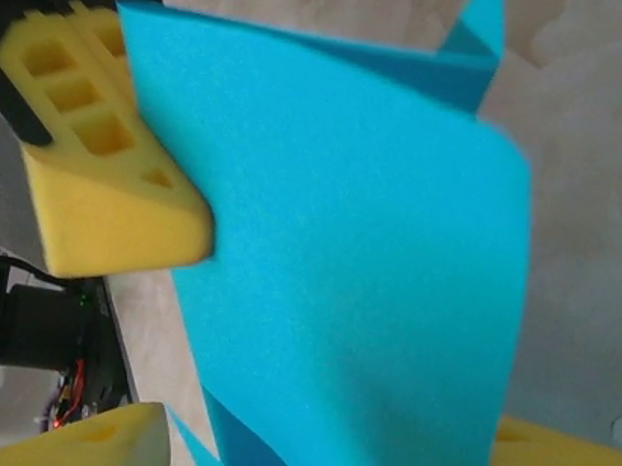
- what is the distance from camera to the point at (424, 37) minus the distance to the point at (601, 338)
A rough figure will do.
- 8 centimeters
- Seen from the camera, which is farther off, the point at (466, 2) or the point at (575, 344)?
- The point at (466, 2)
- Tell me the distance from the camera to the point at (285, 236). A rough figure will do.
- 10 centimeters
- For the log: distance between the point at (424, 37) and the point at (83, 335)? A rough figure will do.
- 35 centimeters
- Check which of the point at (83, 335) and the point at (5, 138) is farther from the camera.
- The point at (83, 335)
